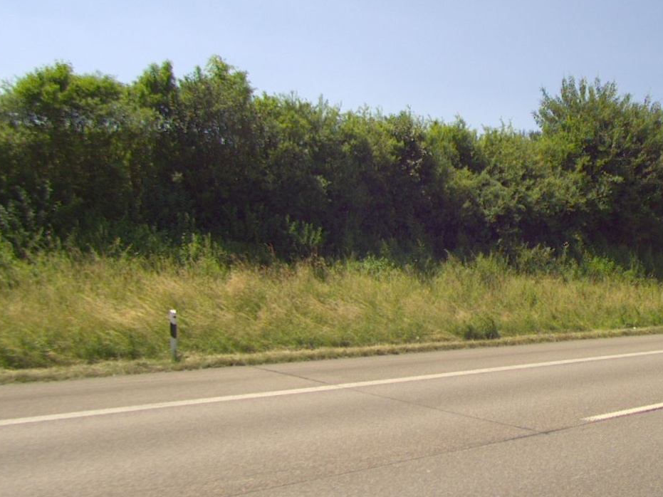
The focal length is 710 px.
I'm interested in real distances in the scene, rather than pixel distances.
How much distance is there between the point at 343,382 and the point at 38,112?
533 inches

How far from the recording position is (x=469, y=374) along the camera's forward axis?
11060 millimetres

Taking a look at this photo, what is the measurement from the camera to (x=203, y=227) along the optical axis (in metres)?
21.3

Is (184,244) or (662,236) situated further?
(662,236)

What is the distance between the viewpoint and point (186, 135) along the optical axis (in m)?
21.1

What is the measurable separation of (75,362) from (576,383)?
9.15 metres

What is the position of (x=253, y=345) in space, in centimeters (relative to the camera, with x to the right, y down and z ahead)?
(-166, 205, 1582)

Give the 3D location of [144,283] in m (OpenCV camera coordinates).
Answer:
(-4.27, 0.79, 17.31)

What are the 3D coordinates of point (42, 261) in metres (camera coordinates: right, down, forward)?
(-6.20, 0.30, 16.55)

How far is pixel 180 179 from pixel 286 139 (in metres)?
3.52

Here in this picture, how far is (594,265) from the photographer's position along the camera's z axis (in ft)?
89.3

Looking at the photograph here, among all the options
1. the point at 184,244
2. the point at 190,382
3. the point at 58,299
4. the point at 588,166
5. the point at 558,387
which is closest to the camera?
the point at 558,387

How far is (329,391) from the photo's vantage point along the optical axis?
9.59 m

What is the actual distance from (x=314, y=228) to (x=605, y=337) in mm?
8841

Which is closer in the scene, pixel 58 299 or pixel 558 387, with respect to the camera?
pixel 558 387

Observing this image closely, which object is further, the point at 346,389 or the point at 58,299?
the point at 58,299

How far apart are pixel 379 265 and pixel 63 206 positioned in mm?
8726

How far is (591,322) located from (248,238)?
11.2 m

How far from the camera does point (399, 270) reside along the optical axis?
71.5 ft

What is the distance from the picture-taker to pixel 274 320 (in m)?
17.0

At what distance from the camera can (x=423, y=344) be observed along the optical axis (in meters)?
15.7

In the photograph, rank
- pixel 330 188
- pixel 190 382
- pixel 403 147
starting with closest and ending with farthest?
pixel 190 382
pixel 330 188
pixel 403 147

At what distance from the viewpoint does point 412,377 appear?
10998 millimetres
